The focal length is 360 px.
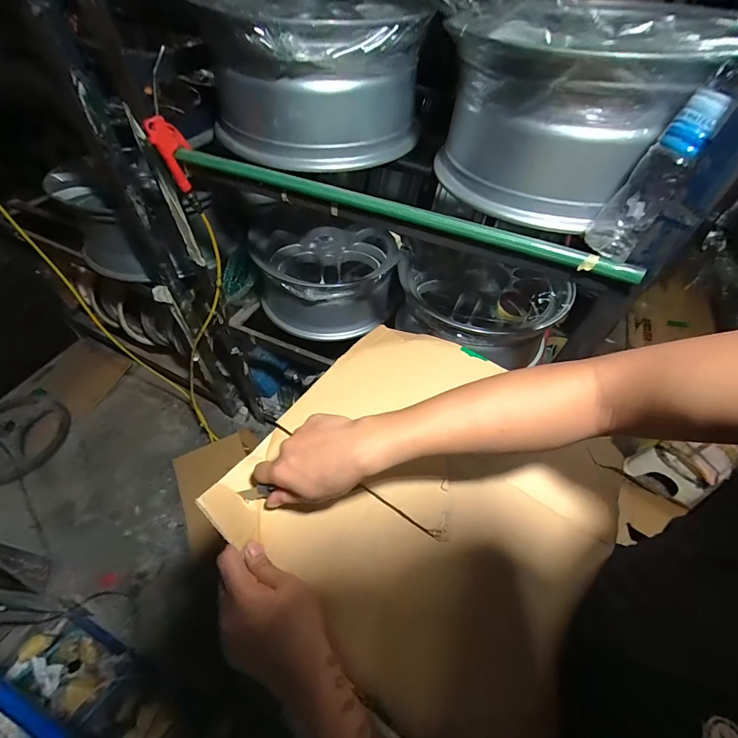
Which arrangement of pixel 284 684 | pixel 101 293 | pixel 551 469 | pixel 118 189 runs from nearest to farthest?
pixel 284 684
pixel 551 469
pixel 118 189
pixel 101 293

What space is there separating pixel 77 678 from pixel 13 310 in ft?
5.757

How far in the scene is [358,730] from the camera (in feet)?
0.922

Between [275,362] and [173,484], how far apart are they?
2.214ft

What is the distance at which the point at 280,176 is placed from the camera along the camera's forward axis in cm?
63.7

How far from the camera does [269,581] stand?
346 millimetres

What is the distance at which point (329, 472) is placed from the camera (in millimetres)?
335

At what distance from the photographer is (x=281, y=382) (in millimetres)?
1597

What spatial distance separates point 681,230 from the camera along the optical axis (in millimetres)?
433

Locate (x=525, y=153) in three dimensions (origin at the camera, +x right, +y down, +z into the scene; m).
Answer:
(0.236, -0.326, 0.539)

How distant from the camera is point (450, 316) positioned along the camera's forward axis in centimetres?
90.6

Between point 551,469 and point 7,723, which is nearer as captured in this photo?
point 551,469

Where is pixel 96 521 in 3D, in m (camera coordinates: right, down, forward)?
(-1.091, 0.610, 1.423)

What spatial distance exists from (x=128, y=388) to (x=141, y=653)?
119.7 cm

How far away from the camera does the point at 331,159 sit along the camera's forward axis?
0.709 meters

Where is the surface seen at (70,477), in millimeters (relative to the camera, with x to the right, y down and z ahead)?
(-1261, 457, 1504)

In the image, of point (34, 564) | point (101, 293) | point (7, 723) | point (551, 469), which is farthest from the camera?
point (101, 293)

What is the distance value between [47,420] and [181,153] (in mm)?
1687

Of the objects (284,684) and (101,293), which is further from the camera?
(101,293)

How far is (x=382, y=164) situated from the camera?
0.764 metres

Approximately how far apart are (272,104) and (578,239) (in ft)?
1.881

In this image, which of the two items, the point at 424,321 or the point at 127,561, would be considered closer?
the point at 424,321

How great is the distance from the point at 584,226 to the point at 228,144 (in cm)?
70.7
